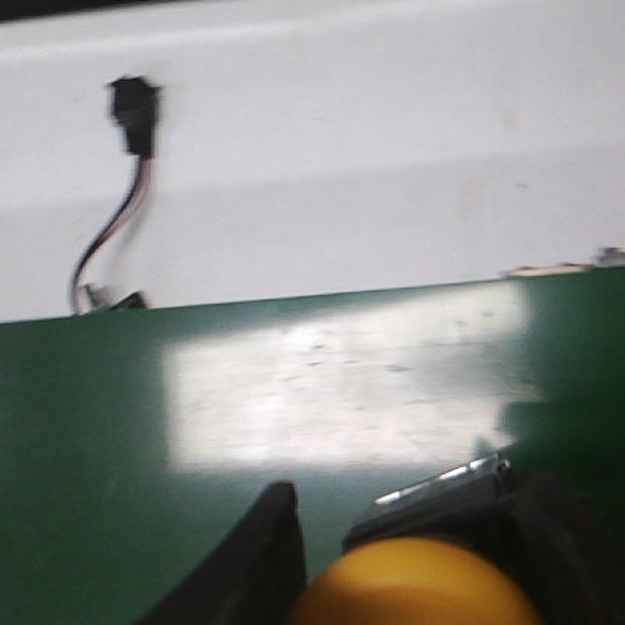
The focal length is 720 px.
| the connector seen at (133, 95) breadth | 20 millimeters |
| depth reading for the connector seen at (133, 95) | 365 millimeters |
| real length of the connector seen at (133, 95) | 38 millimeters |
